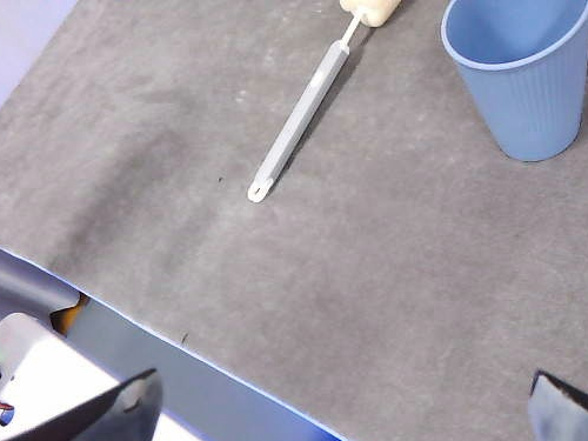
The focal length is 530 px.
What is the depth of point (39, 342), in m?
0.521
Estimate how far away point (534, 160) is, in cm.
36.8
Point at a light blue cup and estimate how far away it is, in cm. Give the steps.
Pixel: (540, 94)
Endpoints: (465, 80), (585, 80)
Apparent span = 585 - 465 = 120 px
Actual span ~ 7.0 cm
Depth = focal length * actual span / apparent span = 530 * 7.0 / 120 = 30.9 cm
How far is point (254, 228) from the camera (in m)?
0.461
